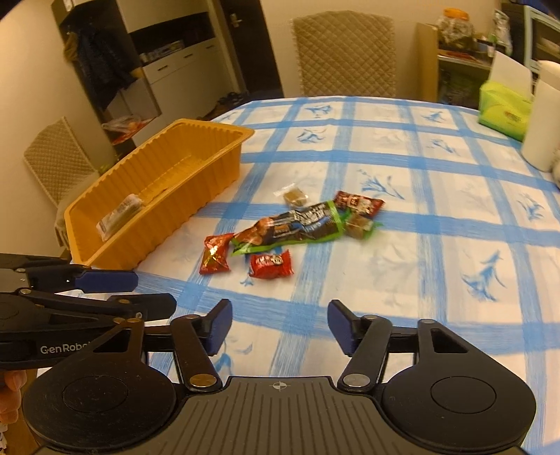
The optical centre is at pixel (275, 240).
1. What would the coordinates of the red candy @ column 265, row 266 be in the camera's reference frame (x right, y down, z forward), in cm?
(-1.2, 2.1, 22.8)
